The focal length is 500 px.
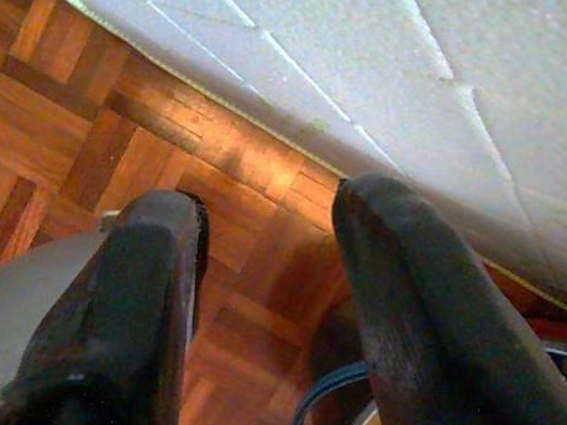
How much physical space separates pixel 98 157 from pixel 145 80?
11.1cm

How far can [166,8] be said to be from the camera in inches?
11.87

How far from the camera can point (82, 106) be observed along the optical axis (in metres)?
0.608

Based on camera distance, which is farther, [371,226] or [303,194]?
[303,194]

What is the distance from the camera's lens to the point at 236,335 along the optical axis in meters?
0.656

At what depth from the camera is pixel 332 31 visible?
19.9 cm

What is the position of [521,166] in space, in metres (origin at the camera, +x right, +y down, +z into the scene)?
(0.117, -0.023, 0.251)

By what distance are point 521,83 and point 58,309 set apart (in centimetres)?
15.3

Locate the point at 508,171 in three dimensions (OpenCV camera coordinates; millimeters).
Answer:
(119, -22, 272)

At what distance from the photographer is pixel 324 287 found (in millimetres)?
661

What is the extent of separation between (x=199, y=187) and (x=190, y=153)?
0.139 ft

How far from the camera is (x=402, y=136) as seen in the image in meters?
0.321

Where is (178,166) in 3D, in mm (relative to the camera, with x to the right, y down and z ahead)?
(-131, -57, 620)

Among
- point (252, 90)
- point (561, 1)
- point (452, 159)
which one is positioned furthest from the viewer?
point (252, 90)

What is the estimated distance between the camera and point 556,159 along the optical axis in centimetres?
21.7

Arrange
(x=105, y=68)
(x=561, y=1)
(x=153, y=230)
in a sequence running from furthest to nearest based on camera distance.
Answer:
(x=105, y=68) > (x=561, y=1) > (x=153, y=230)

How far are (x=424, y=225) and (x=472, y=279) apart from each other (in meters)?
0.012

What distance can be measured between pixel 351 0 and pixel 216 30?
0.466 feet

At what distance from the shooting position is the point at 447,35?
0.155 m

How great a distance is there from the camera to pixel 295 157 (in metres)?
0.634

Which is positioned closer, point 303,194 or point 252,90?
point 252,90

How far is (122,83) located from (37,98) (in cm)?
10.7

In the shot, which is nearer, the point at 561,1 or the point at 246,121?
the point at 561,1
